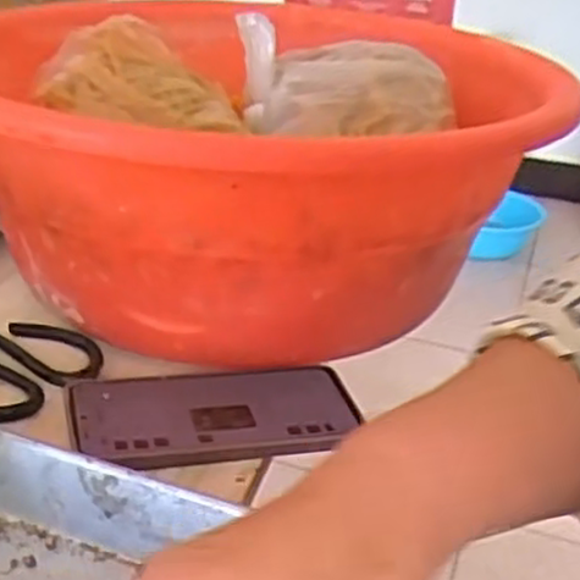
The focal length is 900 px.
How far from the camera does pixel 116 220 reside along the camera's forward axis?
48.7cm

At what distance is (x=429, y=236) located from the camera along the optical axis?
20.73 inches

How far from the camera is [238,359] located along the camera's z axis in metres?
0.547

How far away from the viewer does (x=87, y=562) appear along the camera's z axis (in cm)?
39.7

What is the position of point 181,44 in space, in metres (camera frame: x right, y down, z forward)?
(-0.098, -0.219, 0.822)

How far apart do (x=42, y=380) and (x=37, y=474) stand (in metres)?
0.124

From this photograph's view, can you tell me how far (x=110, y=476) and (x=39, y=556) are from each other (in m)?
0.051

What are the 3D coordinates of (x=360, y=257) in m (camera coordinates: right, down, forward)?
(0.039, -0.018, 0.511)

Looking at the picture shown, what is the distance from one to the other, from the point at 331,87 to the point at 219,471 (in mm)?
266

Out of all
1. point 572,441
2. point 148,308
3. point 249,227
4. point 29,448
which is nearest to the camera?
point 572,441

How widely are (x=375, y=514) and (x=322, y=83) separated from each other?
0.399 meters

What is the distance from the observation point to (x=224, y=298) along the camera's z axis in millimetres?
508

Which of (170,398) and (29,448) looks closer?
(29,448)

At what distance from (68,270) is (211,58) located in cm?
36.8

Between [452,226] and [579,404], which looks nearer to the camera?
[579,404]

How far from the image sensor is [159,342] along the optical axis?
552 millimetres

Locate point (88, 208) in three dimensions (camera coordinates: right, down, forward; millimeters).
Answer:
(-111, -45, 492)

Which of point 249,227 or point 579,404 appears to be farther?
point 249,227

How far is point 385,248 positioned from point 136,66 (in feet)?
0.709

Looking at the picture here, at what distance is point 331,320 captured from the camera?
0.549 metres

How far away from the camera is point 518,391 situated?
0.309 meters

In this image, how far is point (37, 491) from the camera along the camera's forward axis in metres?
0.413

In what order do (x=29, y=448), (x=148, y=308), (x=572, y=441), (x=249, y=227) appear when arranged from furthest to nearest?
(x=148, y=308) > (x=249, y=227) > (x=29, y=448) > (x=572, y=441)
